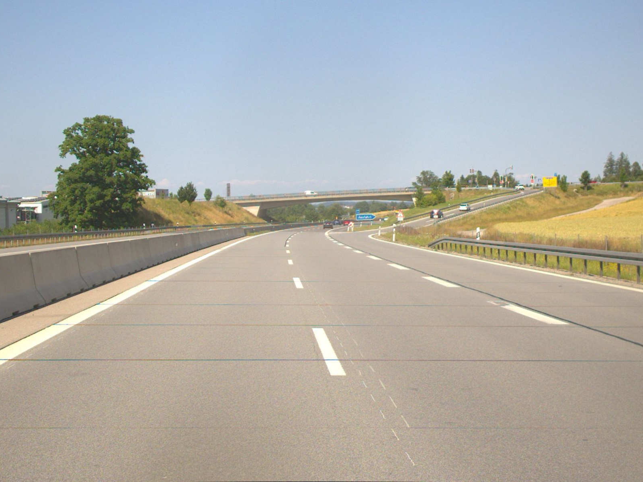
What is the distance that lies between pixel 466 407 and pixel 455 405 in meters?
0.25

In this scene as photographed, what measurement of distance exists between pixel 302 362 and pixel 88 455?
605 centimetres

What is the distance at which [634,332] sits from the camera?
19107mm

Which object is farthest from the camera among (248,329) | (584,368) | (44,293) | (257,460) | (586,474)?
(44,293)

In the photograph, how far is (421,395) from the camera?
12108 millimetres

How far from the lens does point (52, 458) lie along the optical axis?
880cm

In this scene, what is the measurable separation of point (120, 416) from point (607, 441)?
370 centimetres

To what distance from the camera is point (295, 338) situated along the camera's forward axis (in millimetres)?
17833

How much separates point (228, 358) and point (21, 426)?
201 inches

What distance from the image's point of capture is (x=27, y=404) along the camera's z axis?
37.2 ft

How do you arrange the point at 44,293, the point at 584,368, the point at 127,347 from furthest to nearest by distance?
the point at 44,293 → the point at 127,347 → the point at 584,368

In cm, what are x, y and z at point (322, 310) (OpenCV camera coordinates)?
(2, 117, 2317)

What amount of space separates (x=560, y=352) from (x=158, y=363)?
15.7ft

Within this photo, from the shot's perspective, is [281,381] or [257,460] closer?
[257,460]

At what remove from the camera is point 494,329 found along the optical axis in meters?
19.4

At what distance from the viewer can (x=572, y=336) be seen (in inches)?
725

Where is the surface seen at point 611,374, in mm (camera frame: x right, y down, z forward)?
(2916, 1334, 13922)

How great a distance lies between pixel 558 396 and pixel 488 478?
13.0 feet

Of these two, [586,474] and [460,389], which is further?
[460,389]

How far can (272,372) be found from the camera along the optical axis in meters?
13.8

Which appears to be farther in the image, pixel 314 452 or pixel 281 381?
pixel 281 381

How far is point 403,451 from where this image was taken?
9.17m

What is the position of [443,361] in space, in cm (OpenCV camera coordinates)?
(132, 131, 1501)
